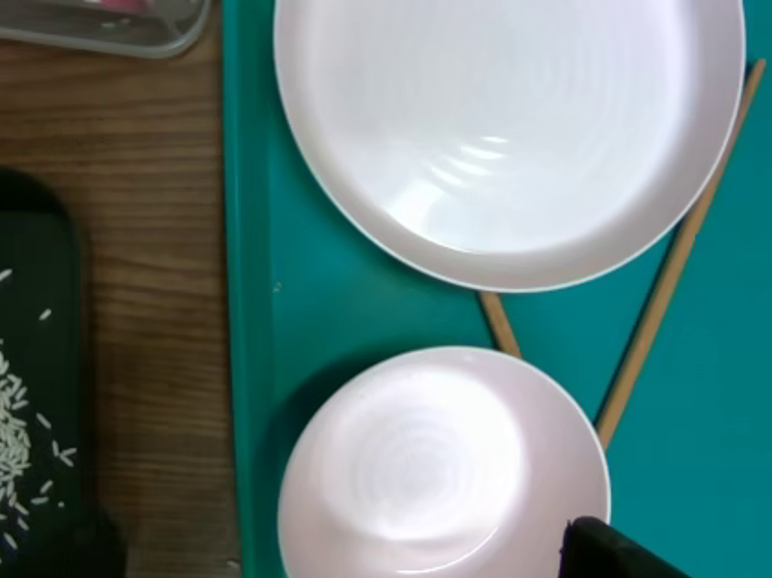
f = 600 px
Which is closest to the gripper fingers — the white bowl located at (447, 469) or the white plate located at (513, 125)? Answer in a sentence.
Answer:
When the white bowl located at (447, 469) and the white plate located at (513, 125) are compared by distance to the fingertips, the closer is the white bowl.
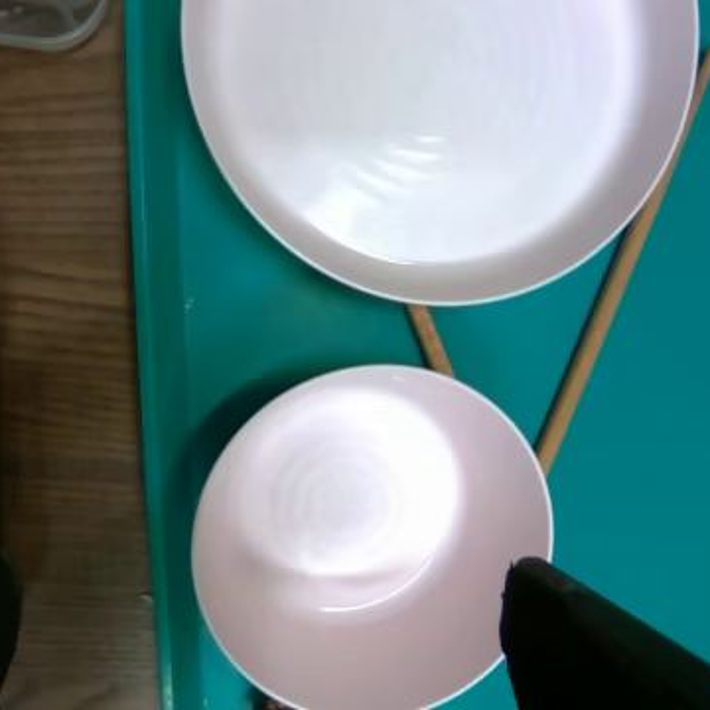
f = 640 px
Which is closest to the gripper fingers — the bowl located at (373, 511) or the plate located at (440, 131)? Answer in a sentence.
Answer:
When the bowl located at (373, 511) and the plate located at (440, 131) are compared by distance to the fingertips, the closer is the bowl.
